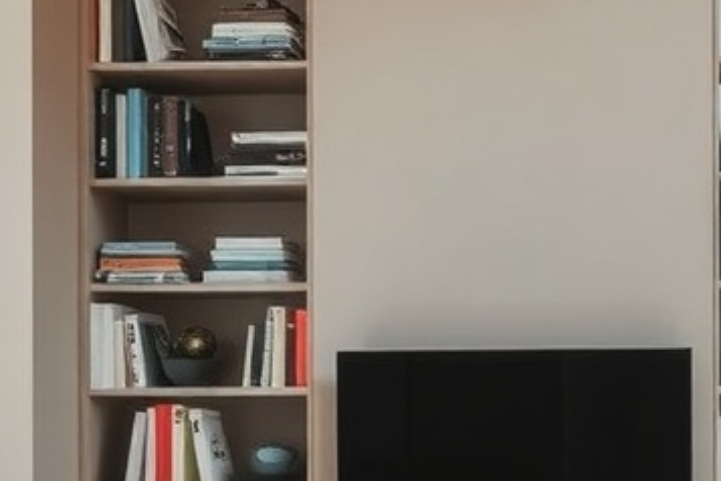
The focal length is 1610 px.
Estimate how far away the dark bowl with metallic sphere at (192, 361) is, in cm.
518.0
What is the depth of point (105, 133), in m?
5.129
